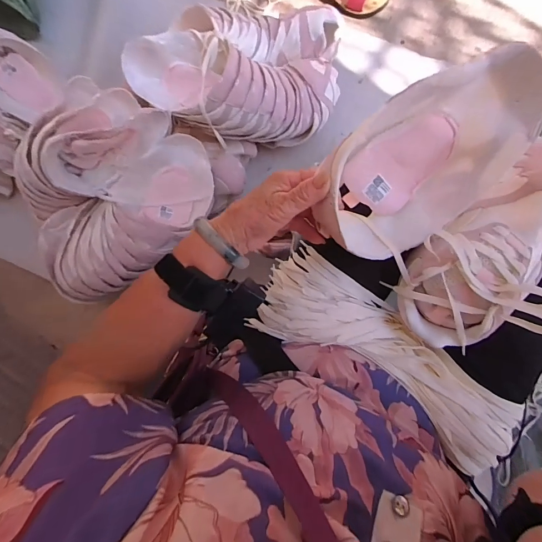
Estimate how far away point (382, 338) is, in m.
0.385
